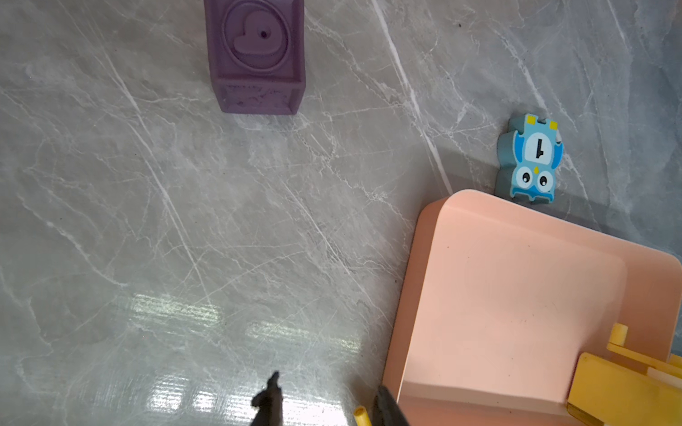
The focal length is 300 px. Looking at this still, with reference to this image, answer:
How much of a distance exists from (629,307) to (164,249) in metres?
0.447

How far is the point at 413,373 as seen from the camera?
0.864 feet

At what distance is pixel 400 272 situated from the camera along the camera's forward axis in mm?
261

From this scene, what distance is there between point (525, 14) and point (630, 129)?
0.163m

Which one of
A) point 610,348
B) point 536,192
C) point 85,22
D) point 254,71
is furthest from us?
point 610,348

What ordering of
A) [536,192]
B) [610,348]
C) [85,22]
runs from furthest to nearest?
1. [610,348]
2. [536,192]
3. [85,22]

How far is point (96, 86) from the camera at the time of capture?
7.99 inches

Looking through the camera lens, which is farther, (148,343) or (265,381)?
(265,381)

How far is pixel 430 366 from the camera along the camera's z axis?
0.268 metres

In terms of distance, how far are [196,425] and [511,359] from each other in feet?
0.928

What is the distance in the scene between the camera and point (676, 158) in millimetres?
348

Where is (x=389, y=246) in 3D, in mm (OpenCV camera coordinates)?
(41, 28, 258)

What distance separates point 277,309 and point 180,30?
20.2cm

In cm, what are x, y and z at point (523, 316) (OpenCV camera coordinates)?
(17.5, 9.4, 29.3)

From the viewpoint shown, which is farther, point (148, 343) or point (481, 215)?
point (481, 215)

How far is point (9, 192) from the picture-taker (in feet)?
0.621

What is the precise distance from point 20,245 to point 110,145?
0.083 m

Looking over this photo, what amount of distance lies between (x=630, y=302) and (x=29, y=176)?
0.533 meters

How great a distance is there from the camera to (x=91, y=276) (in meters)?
0.200

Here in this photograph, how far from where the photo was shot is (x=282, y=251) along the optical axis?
23.4cm

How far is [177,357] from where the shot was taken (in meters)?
0.214

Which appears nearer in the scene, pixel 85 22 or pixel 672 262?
pixel 85 22

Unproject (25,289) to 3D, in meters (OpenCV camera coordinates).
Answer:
(-0.208, 0.048, 0.191)
